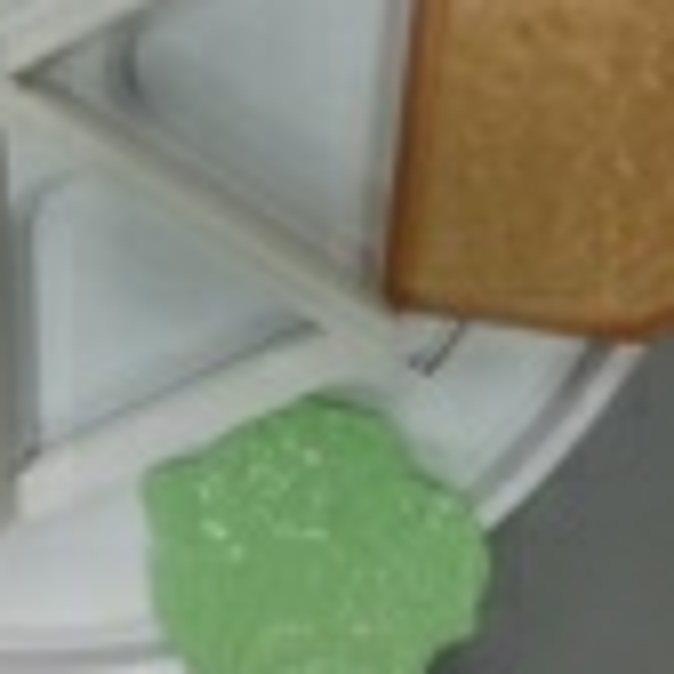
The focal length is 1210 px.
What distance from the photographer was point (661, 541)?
0.362 meters

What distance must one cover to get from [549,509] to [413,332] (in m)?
0.134

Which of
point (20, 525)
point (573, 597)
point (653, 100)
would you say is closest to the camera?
point (653, 100)

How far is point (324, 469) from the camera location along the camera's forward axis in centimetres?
24.9

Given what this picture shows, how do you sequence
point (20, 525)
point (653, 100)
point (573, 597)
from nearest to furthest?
point (653, 100), point (20, 525), point (573, 597)

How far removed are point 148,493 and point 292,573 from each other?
3.5cm

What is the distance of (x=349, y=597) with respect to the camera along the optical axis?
254 millimetres

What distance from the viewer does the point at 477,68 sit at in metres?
0.210

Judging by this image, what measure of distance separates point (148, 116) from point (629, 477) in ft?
0.638

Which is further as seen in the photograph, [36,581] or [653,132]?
[36,581]

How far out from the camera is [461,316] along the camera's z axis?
0.748 feet

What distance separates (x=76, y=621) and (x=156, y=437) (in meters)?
0.054

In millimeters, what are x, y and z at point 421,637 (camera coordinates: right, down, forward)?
(18, 63, 254)

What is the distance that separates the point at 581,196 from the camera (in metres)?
0.215

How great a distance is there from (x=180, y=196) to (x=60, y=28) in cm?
3.4

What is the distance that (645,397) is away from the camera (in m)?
0.346

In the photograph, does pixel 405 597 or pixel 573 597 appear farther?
pixel 573 597

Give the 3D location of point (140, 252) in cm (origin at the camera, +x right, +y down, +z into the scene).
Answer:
(-3.8, -1.6, 23.6)

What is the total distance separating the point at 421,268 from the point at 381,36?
43 mm

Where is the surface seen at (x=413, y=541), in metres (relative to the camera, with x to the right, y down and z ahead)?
(0.016, 0.042, 0.250)

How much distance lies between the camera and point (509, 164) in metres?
0.215

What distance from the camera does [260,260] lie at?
0.218 metres
